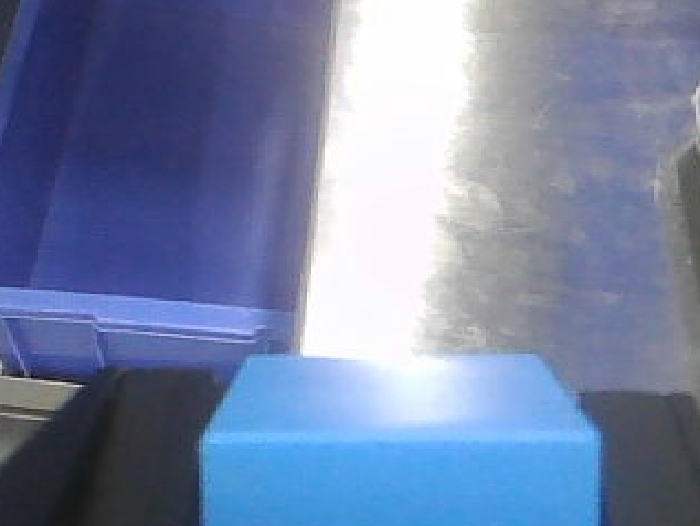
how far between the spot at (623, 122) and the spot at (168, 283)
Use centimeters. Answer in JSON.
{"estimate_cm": 60.6}

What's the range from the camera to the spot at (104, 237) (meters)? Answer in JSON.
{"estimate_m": 0.974}

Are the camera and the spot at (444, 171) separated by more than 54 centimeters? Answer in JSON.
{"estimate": false}

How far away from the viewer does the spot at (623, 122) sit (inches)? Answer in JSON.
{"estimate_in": 16.1}

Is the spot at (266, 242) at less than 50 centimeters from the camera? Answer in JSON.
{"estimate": false}

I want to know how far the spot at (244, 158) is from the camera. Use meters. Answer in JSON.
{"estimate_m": 1.039}

